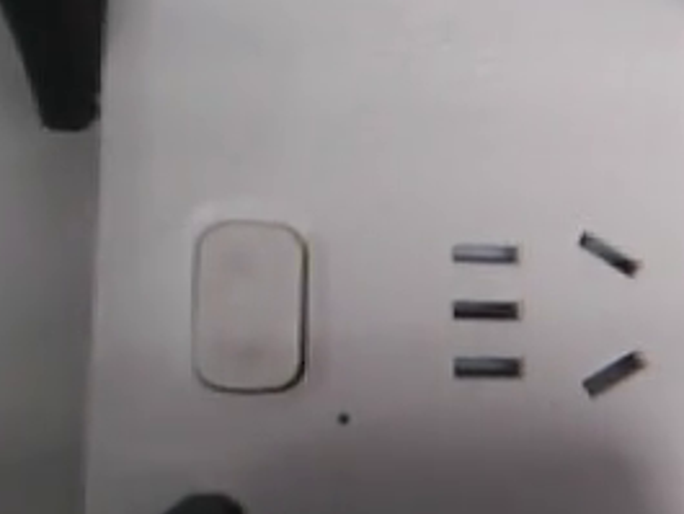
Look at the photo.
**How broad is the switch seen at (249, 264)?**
roughly 1.1 centimeters

